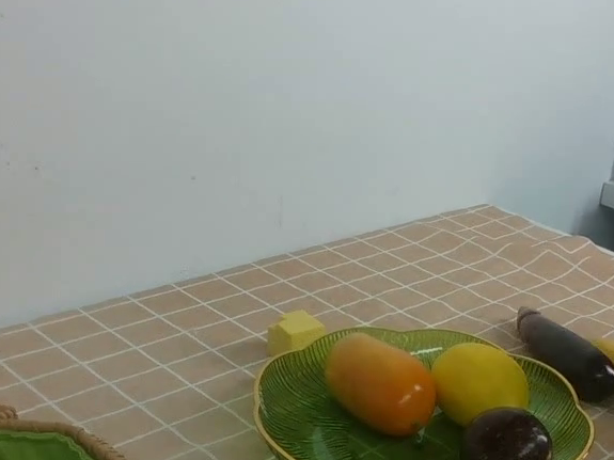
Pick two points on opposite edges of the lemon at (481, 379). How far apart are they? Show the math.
True size ≈ 6.5 cm
Edge pixels: (437, 392), (521, 368)
Size in pixels = √((521 − 437)² + (392 − 368)²) = 87 px
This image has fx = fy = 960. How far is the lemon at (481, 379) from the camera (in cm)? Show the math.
Distance = focal length × true size / size in pixels = 960 × 6.5 / 87 = 71.7 cm
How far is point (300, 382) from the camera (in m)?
0.741
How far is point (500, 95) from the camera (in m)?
1.184
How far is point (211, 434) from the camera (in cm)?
71.7
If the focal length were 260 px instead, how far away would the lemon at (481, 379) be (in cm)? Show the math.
Distance = focal length × true size / size in pixels = 260 × 6.5 / 87 = 19.4 cm
